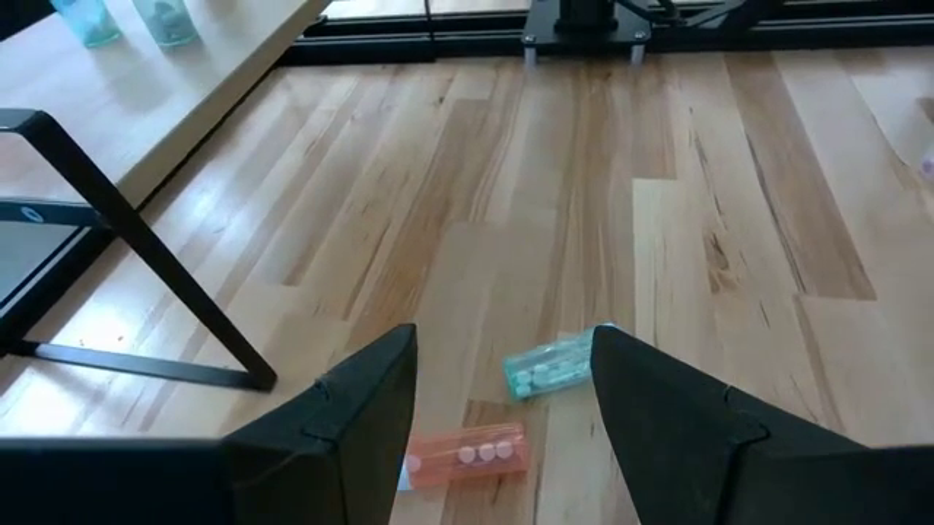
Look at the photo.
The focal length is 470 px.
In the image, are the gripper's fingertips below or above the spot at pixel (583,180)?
below
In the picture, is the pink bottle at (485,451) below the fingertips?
yep
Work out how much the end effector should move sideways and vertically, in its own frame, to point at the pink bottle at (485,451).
left by 0.003 m, then down by 0.104 m
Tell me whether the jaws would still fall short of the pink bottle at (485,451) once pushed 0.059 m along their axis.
yep
